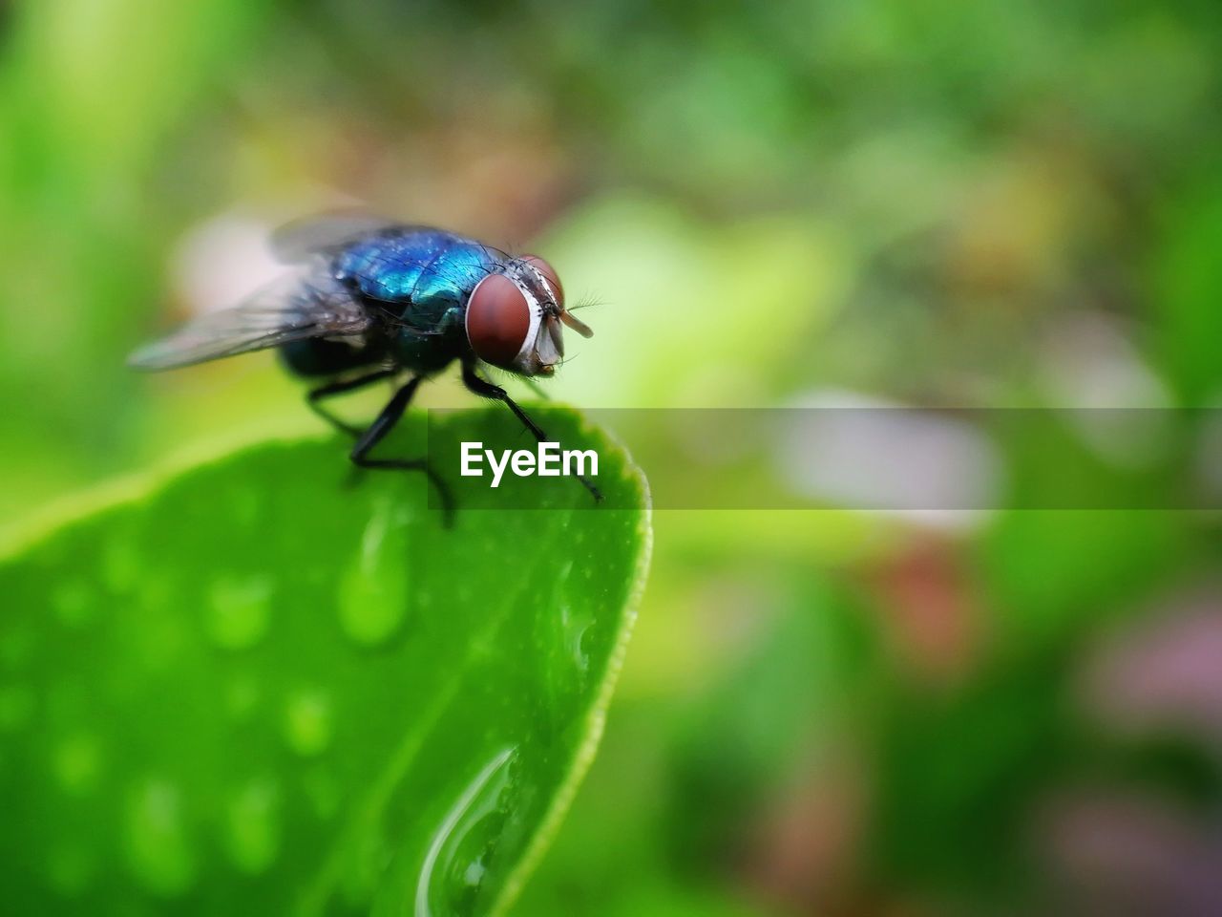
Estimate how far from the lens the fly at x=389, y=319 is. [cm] 4
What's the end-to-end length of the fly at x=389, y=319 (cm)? 1
